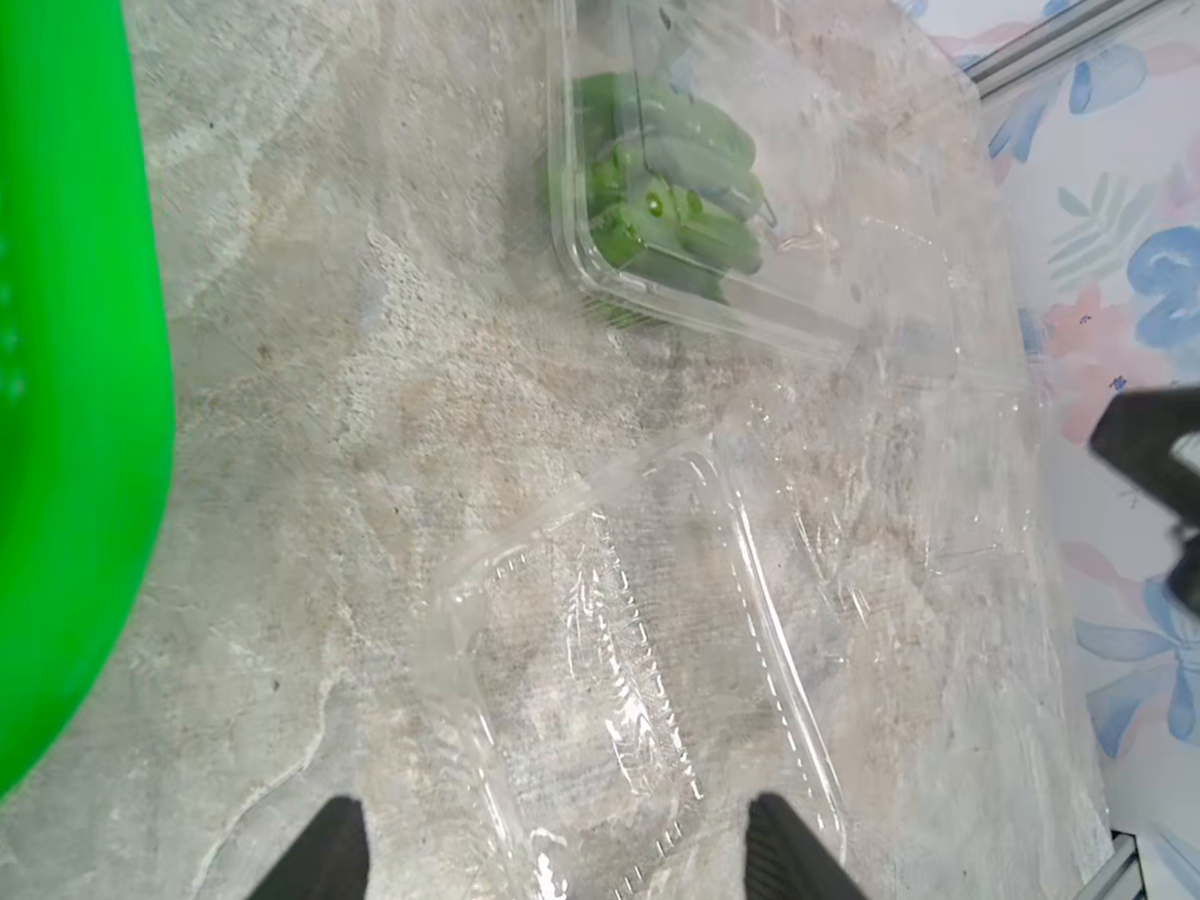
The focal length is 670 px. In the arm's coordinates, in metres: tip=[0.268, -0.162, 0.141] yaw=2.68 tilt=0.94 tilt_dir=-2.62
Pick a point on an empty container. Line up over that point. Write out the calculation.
Empty container: pixel (599, 659)
Going straight down, the gripper lands at: (292, 728)
Gap right in the image ≈ 0.116 m
Gap up in the image ≈ 0.015 m
Image right, in the arm's axes = (cos(yaw), sin(yaw)) = (cos(2.68), sin(2.68)) = (-0.895, 0.445)
Image up, in the arm's axes = (-sin(yaw), cos(yaw)) = (-0.445, -0.895)
Move = gap right × image right + gap up × image up = 0.116 × (-0.895, 0.445) + 0.015 × (-0.445, -0.895) = (-0.110, 0.038) m
Target = tip + move = (0.268, -0.162) + (-0.110, 0.038) = (0.158, -0.124) m
Length of the move = √((-0.110)² + 0.038²) = 0.116 m
Lined up before the move (within 0.02 m)? 0.116 ≥ 0.02, so no
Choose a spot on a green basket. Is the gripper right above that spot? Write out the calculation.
Green basket: pixel (63, 453)
Going straight down, the gripper lands at: (292, 728)
Gap right in the image ≈ -0.064 m
Gap up in the image ≈ 0.048 m
Image right, in the arm's axes = (cos(yaw), sin(yaw)) = (cos(2.68), sin(2.68)) = (-0.895, 0.445)
Image up, in the arm's axes = (-sin(yaw), cos(yaw)) = (-0.445, -0.895)
Move = gap right × image right + gap up × image up = -0.064 × (-0.895, 0.445) + 0.048 × (-0.445, -0.895) = (0.036, -0.071) m
Target = tip + move = (0.268, -0.162) + (0.036, -0.071) = (0.304, -0.233) m
Length of the move = √(0.036² + (-0.071)²) = 0.080 m
Lined up (within 0.02 m)? 0.080 ≥ 0.02, so no
